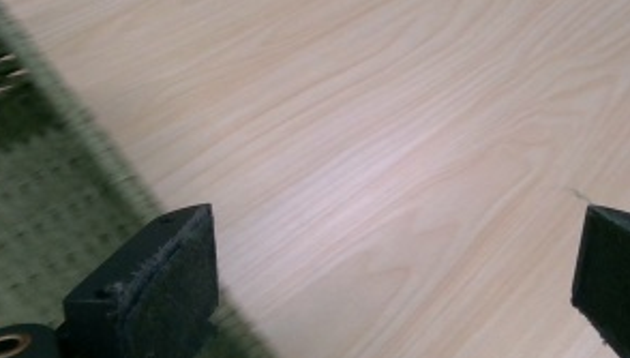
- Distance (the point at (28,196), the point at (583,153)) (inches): 13.3
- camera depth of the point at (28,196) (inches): 10.2
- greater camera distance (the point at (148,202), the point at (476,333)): point at (476,333)
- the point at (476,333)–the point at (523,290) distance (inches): 1.5
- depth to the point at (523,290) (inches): 9.7
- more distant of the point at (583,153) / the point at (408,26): point at (408,26)
